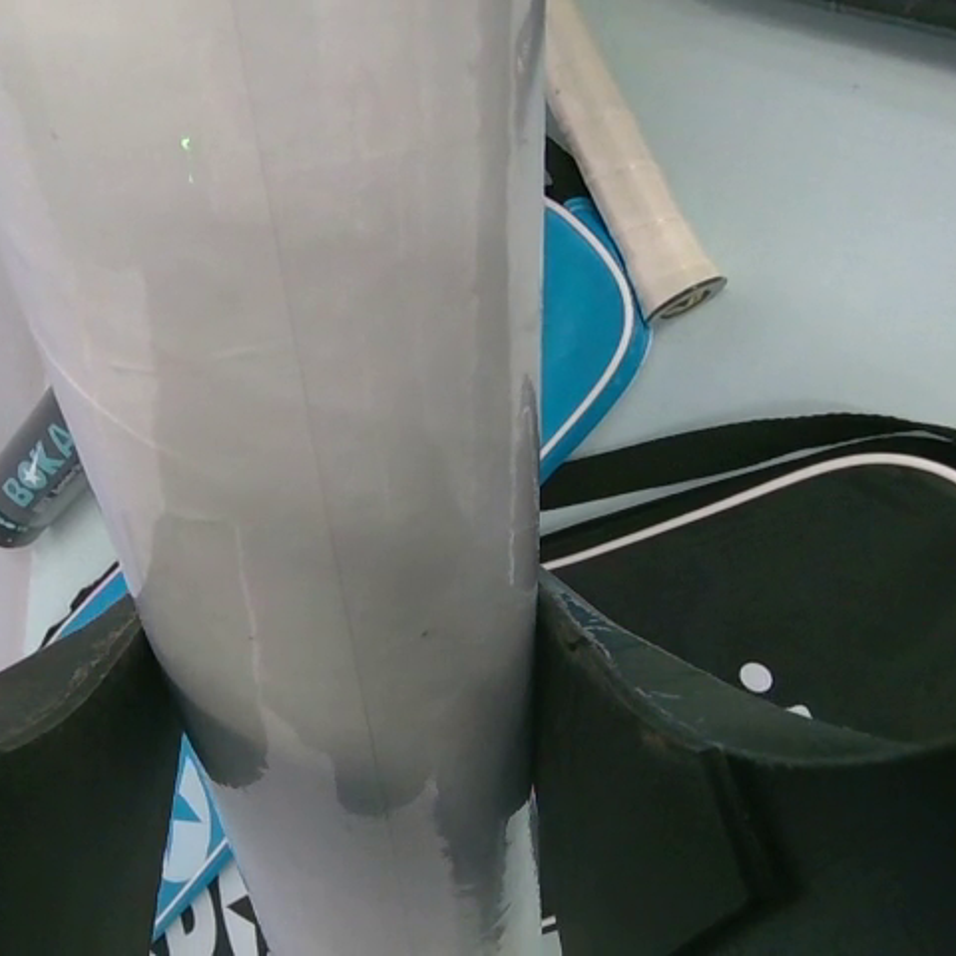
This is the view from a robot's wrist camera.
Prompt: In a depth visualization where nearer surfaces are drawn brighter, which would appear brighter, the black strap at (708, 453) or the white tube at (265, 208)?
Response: The white tube

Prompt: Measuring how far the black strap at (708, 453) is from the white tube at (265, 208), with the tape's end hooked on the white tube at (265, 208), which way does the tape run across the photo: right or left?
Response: Right

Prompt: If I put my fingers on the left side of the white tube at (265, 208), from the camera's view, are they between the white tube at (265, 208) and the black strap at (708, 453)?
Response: No

